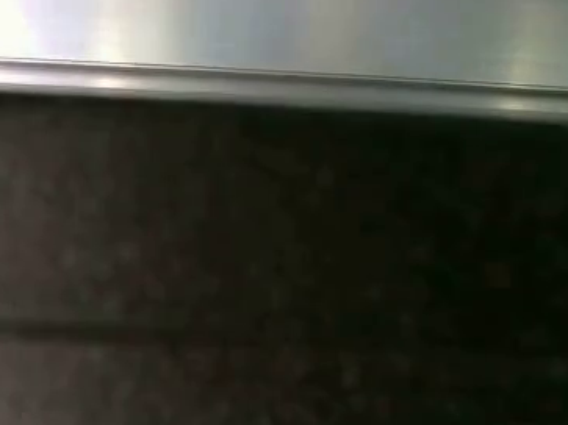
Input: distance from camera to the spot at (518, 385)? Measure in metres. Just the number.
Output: 0.156
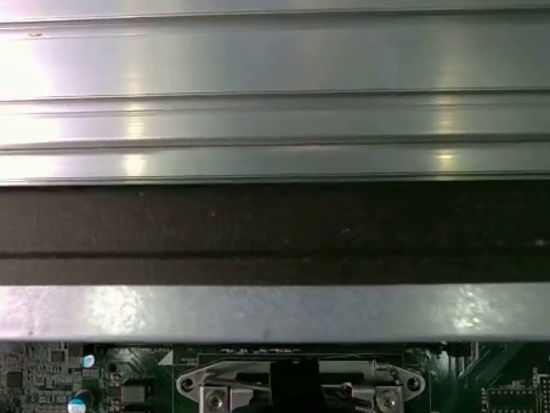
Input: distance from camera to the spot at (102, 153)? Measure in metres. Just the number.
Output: 0.240
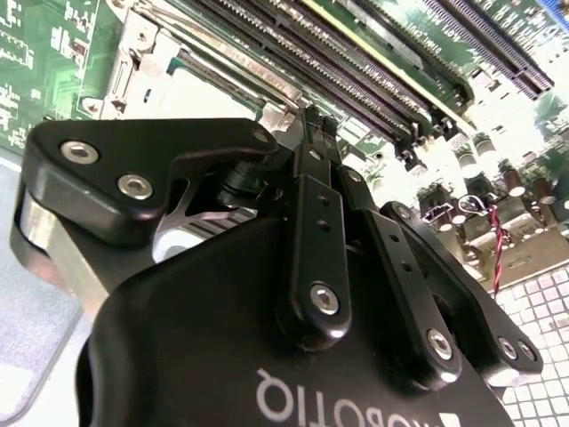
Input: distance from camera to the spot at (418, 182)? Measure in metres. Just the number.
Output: 0.178
